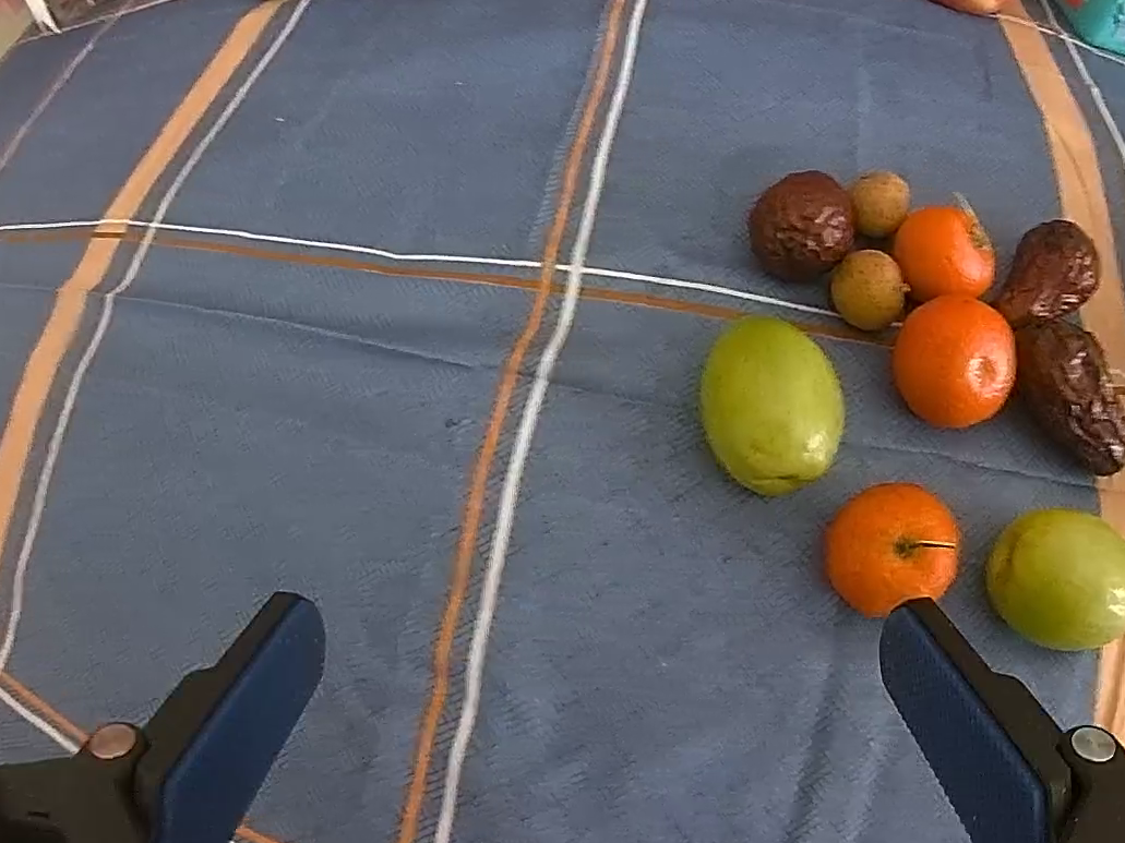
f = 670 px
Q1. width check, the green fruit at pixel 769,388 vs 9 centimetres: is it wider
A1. No

